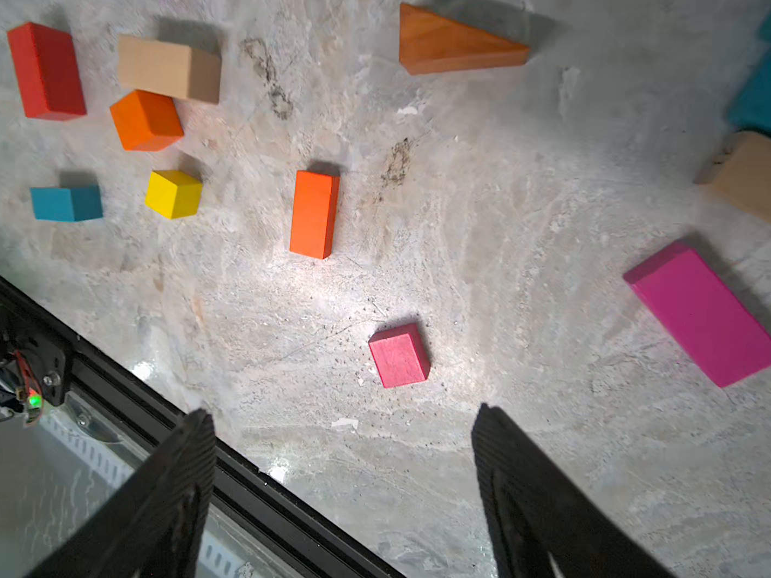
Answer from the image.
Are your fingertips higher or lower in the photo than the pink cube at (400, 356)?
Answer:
In the photo, the fingertips appear lower than the pink cube at (400, 356).
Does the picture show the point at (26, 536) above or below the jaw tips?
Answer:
In the picture, the point at (26, 536) is below the jaw tips.
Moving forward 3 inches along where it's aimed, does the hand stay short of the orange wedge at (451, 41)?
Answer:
Yep.
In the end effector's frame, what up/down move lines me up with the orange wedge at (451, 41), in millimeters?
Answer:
It's 92 millimeters up in the gripper's frame.
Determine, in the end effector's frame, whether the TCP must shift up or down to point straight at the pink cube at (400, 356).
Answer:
It's down in the gripper's frame.
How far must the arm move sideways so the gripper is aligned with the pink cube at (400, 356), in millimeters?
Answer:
Roughly 37 millimeters to the right.
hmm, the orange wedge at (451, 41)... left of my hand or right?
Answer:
For the orange wedge at (451, 41), it's right.
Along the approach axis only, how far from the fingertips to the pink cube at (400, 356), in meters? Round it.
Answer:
That'd be 0.11 meters.
